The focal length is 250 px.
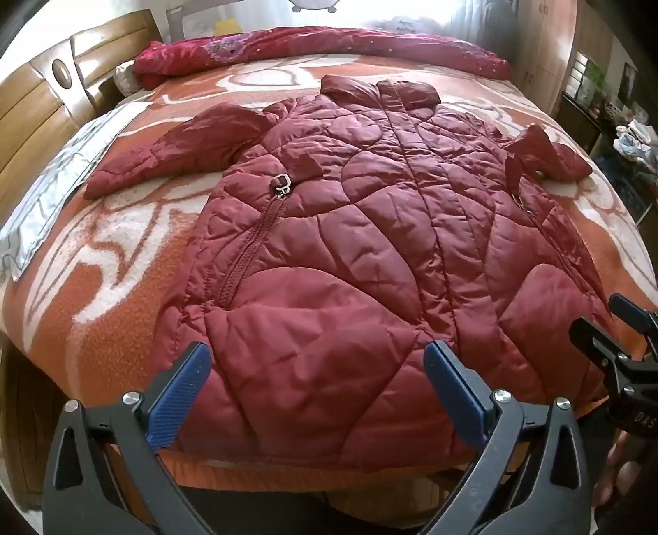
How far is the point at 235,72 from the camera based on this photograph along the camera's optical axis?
2.256 ft

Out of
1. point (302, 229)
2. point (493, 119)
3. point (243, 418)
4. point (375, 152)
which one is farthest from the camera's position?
point (493, 119)

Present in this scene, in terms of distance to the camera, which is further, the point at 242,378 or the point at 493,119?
the point at 493,119

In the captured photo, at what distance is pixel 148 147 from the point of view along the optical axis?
394 millimetres

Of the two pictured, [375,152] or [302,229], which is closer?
[302,229]

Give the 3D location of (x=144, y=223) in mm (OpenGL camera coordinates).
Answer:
(-248, 67, -303)

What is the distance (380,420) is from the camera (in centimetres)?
14.6

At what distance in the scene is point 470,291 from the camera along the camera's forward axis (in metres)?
0.19

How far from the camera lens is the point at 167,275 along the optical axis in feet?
0.81

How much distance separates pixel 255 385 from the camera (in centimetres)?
15.0

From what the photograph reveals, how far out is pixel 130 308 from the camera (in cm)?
22.8

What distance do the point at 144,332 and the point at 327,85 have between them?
0.55m

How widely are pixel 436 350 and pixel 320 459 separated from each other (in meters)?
0.12

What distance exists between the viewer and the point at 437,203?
0.24m

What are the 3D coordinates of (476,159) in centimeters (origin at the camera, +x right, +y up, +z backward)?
(23.7, 16.5, -29.7)

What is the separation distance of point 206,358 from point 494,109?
87.0 cm

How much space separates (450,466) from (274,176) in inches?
13.83

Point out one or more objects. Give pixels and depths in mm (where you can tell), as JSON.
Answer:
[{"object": "wooden headboard", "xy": [36, 107]}, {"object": "grey-white cloth", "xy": [53, 198]}, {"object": "rolled red quilt", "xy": [312, 50]}, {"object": "dark red quilted jacket", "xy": [350, 231], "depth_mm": 220}]
